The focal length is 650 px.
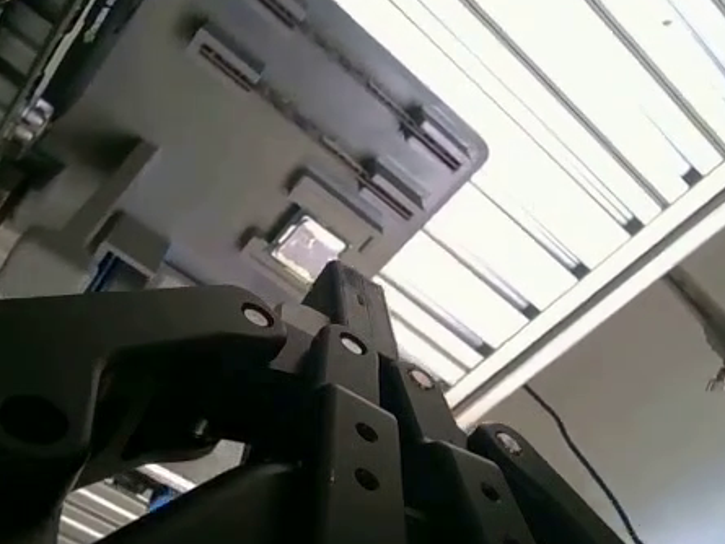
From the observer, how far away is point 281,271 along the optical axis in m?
0.378

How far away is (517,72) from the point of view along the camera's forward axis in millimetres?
346

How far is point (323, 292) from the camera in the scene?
15.1 centimetres

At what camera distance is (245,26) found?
0.319 metres

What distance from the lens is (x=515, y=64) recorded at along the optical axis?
1.128 ft

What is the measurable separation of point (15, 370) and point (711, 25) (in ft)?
1.207

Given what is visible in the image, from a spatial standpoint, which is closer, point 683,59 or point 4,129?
point 4,129

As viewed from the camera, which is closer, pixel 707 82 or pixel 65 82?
pixel 65 82

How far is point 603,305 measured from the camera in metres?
0.415

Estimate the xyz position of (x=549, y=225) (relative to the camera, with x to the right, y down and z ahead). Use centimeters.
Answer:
(11.0, -2.7, 38.9)

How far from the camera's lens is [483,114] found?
35.5 centimetres

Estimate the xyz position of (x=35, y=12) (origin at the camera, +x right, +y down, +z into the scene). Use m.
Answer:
(-0.164, -0.130, 0.320)

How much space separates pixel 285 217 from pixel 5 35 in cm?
17.1

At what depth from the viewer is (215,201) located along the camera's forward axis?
0.364 metres

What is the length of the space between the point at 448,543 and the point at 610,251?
1.141 ft

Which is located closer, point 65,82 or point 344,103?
point 65,82

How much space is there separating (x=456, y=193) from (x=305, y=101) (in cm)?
10.1

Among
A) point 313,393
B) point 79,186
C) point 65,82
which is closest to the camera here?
point 313,393

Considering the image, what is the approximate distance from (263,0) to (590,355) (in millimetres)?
422

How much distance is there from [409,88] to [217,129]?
0.337 feet

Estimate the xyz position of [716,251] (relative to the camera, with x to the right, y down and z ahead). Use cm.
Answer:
(29.3, -1.6, 55.2)

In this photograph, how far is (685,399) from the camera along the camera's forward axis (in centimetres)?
60.5

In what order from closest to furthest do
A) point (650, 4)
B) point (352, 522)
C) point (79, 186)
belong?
point (352, 522) < point (650, 4) < point (79, 186)
